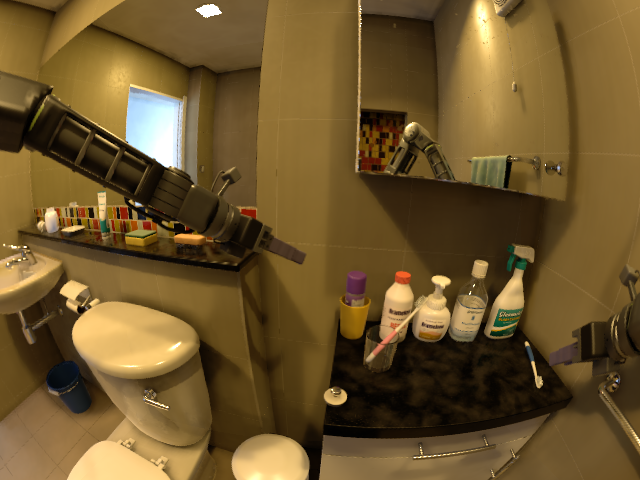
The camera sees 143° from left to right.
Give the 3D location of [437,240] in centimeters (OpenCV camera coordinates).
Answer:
(30.2, 0.1, 61.1)

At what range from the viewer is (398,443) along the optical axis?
0.400 m

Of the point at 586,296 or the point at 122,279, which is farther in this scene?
the point at 122,279

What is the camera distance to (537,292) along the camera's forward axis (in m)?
0.544

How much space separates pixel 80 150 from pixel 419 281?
740mm

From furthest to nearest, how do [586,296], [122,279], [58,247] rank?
1. [58,247]
2. [122,279]
3. [586,296]

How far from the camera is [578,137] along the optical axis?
36.1 centimetres

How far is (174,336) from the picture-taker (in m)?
0.506

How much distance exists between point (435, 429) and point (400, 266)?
1.337ft

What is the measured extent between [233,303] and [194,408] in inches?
13.46

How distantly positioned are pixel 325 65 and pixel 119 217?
2.785ft

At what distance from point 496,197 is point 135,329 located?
0.992m

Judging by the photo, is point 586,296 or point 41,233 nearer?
point 586,296

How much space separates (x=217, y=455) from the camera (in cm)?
82.3

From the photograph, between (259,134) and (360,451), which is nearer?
(360,451)

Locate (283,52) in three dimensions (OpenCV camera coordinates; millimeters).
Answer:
(-94, -483, 532)

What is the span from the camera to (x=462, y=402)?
38.0cm

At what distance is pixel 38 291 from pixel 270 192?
1.047 meters

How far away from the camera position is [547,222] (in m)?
0.521

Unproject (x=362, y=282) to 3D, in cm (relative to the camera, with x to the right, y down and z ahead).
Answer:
(9.7, 9.7, 57.3)

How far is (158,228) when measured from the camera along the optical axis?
2.350 feet

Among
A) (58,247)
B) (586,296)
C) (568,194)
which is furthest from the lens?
(58,247)

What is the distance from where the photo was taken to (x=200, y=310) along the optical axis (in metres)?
0.624
